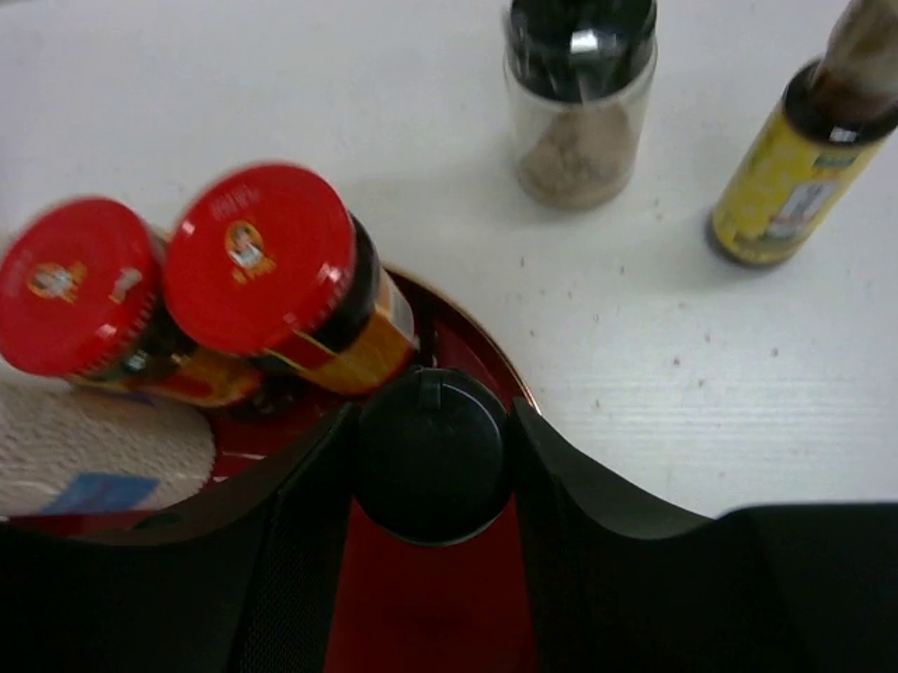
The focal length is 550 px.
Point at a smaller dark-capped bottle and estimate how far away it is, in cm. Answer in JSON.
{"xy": [834, 118], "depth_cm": 17.7}
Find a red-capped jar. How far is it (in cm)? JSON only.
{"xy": [275, 281], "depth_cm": 16.9}
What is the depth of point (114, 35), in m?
0.422
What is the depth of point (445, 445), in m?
0.126
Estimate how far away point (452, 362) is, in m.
0.291
